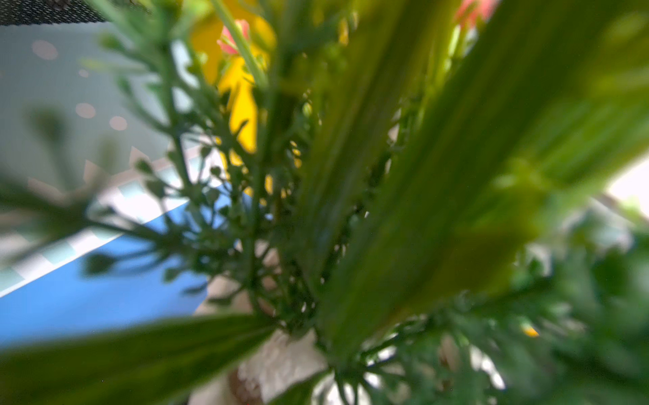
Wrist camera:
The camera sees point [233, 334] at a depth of 0.084 m.
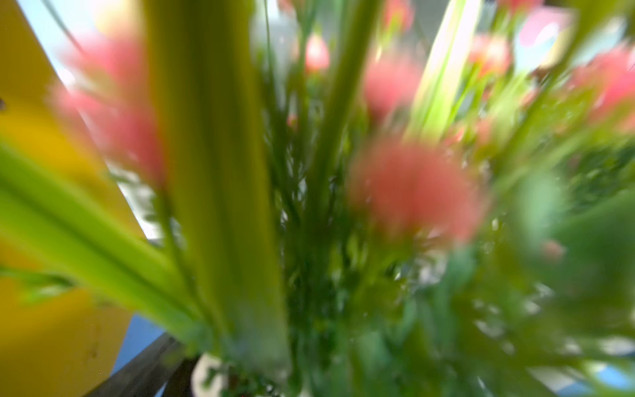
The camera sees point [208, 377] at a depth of 0.080 m.
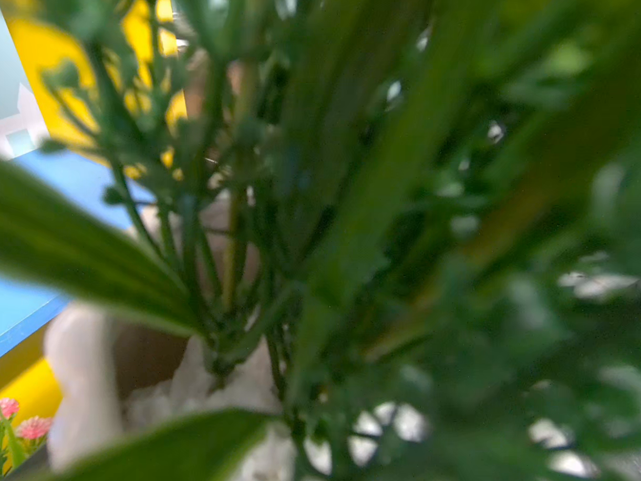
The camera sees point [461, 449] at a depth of 0.050 m.
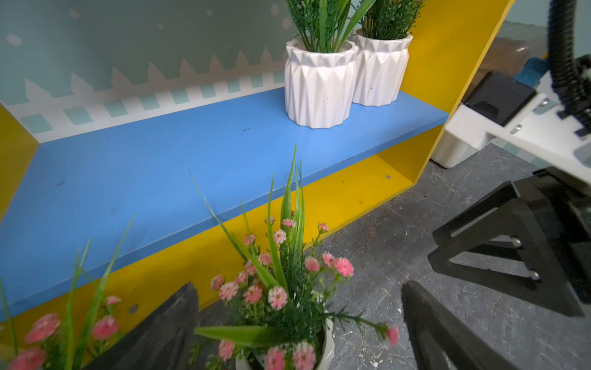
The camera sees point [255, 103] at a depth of 0.314 m.
